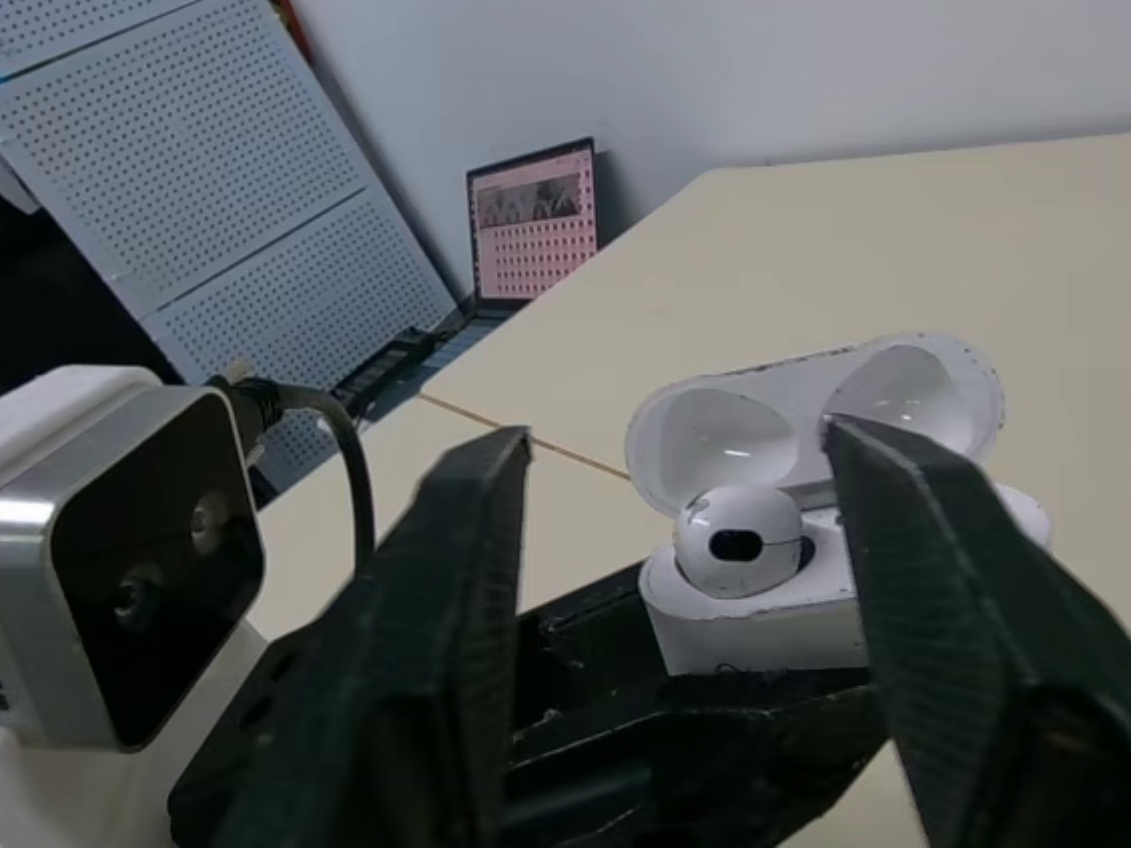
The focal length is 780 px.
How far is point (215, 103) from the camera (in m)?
1.21
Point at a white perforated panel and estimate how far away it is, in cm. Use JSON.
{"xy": [151, 87], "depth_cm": 115.8}
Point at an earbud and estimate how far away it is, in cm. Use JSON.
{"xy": [742, 530], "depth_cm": 9.8}
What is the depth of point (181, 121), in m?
1.18
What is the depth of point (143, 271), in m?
1.18
